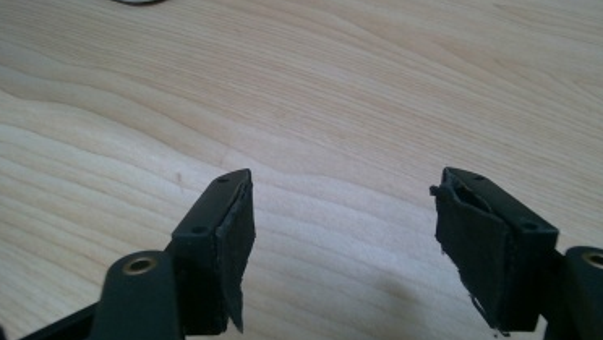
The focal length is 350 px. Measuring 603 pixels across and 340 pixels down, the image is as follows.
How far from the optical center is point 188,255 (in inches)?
2.67

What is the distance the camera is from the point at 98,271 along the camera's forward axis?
125mm

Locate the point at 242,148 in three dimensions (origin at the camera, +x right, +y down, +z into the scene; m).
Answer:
(-0.025, -0.009, 0.154)

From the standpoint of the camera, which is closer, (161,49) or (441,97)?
(441,97)

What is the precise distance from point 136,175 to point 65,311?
0.053m

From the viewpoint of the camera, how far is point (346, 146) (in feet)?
0.505

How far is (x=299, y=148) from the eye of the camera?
6.05 inches

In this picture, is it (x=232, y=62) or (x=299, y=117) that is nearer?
(x=299, y=117)

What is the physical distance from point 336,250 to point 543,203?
8.7cm

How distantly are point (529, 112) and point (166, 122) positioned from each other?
0.563 ft

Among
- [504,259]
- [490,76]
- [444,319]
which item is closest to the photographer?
[504,259]

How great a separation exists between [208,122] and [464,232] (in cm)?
12.0

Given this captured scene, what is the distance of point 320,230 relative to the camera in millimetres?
132

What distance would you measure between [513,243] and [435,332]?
59mm

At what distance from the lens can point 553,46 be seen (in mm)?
192

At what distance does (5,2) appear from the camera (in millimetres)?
216

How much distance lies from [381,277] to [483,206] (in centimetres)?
5.5

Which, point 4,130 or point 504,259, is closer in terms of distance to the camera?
point 504,259

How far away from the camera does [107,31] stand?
200 millimetres

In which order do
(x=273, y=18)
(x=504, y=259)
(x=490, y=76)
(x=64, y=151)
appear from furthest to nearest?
1. (x=273, y=18)
2. (x=490, y=76)
3. (x=64, y=151)
4. (x=504, y=259)

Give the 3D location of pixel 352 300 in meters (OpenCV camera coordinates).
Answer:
(0.017, 0.044, 0.118)

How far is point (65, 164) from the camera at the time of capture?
0.493 ft

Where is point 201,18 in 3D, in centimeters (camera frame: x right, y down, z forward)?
(-5.8, -8.8, 20.7)
